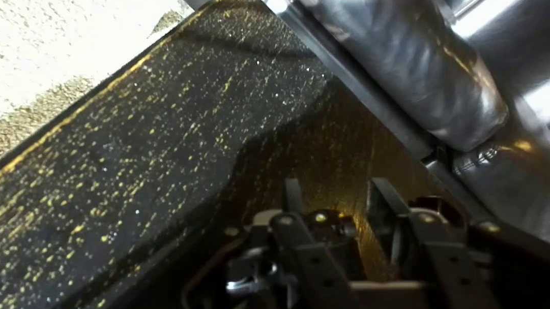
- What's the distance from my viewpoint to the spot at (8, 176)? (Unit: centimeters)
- Around 11.9 centimeters
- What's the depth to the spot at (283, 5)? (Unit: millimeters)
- Around 631 millimeters
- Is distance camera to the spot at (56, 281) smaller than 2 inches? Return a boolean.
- False
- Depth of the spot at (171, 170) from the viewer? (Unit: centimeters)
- Around 16.0 centimeters
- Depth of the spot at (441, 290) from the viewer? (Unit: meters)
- Around 0.086 meters
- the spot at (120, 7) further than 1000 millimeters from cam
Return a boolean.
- False
